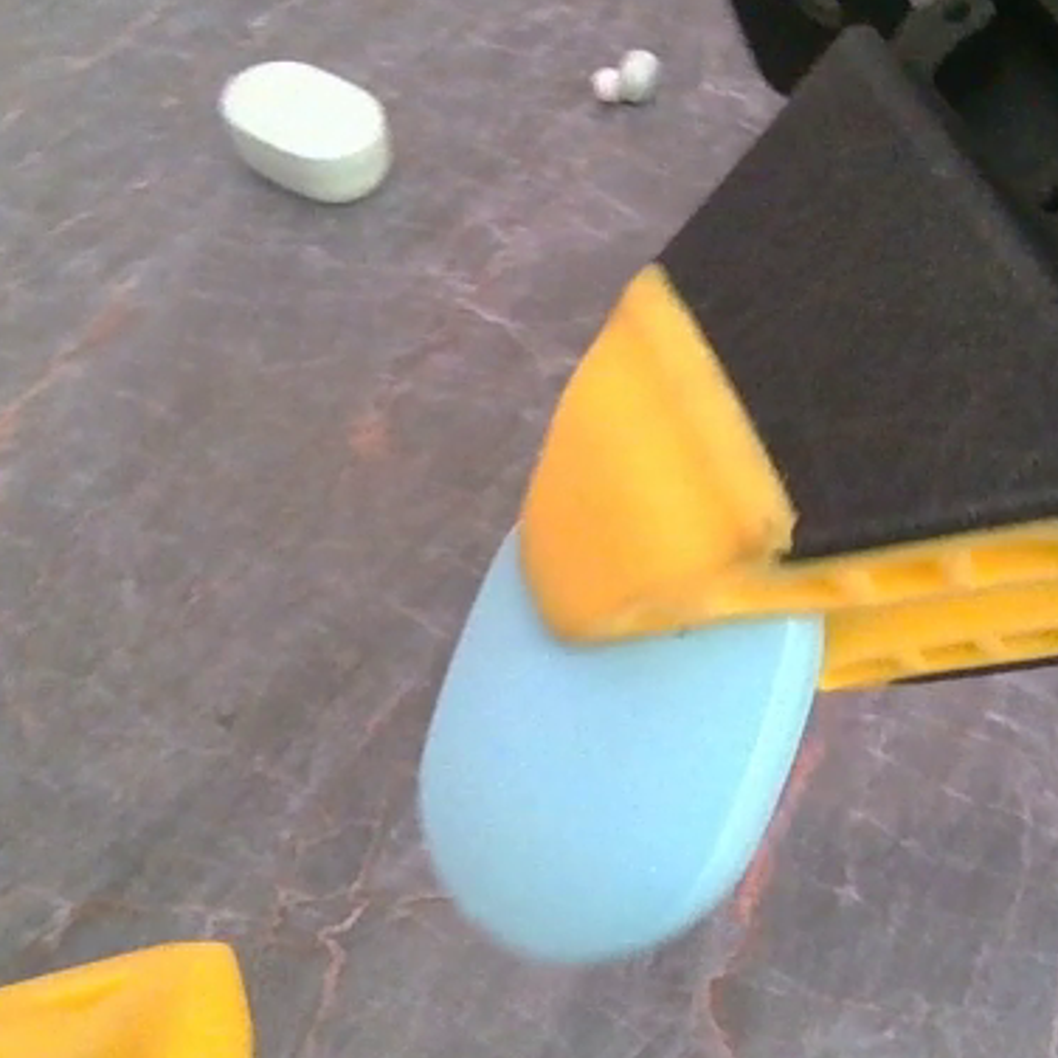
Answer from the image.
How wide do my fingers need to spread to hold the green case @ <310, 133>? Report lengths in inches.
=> 1.7 in
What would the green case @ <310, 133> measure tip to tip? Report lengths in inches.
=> 2.5 in
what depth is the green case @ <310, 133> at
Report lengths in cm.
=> 37.7 cm
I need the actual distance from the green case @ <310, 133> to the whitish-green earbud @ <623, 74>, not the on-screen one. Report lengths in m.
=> 0.121 m
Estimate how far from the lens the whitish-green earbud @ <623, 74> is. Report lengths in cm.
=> 42.3 cm
